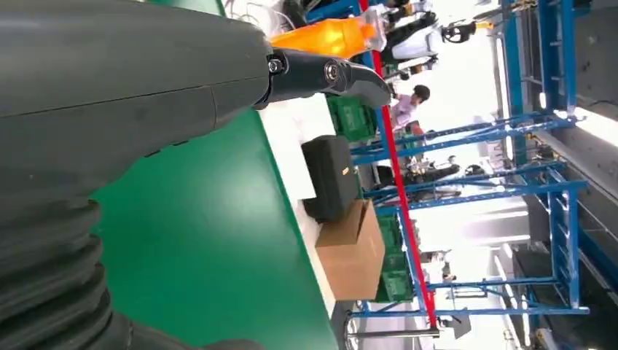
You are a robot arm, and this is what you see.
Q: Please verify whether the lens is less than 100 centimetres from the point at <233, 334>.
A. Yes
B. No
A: A
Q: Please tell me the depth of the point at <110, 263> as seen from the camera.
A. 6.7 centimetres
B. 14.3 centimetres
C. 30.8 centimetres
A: C
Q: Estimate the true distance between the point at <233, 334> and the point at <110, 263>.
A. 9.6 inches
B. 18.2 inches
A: A
